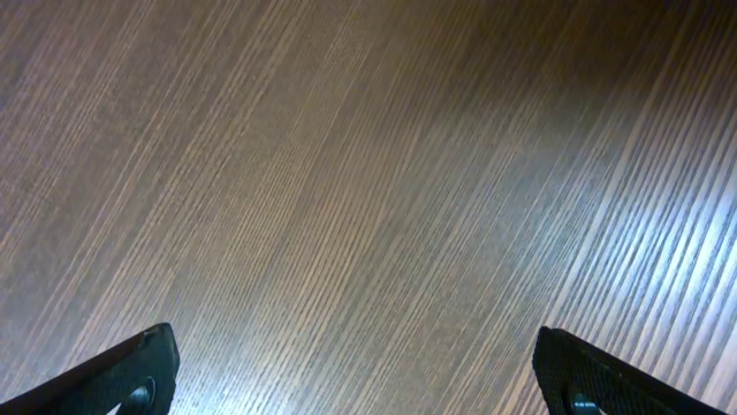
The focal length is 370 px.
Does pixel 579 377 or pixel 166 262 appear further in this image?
pixel 166 262

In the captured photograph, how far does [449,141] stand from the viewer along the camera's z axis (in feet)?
0.782

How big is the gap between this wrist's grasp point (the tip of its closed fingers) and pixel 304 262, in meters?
0.145

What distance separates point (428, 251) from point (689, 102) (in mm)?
196

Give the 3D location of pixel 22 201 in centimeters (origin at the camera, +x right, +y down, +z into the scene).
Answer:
(-21.8, -0.3, 23.6)

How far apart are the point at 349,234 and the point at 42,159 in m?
0.203

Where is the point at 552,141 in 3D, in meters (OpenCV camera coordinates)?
(0.120, -0.042, 0.239)

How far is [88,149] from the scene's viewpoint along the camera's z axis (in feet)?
0.779

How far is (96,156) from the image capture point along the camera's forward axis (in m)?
0.237

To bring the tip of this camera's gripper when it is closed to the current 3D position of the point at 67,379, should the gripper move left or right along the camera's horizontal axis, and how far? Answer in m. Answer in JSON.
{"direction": "left", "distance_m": 0.051}

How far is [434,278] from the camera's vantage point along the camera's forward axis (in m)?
0.234

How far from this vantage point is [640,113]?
0.240 m

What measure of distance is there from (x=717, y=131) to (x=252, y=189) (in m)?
0.301

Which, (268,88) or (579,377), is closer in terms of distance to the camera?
(579,377)

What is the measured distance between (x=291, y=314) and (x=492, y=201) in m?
0.145

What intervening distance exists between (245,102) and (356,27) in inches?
3.40

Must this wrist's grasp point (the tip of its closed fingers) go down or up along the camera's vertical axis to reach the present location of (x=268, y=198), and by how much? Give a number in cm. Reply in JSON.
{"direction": "up", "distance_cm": 3.9}

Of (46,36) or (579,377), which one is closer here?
(579,377)

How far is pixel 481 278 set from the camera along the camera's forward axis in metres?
0.234

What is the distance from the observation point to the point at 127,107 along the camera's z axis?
0.239m

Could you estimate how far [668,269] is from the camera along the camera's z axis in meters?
0.235

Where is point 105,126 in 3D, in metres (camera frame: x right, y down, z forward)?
(-0.167, -0.051, 0.238)

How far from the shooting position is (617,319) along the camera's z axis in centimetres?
23.3

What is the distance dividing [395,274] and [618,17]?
0.223 m

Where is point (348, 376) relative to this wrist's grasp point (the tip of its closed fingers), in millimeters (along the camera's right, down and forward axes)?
(-10, 71, 136)
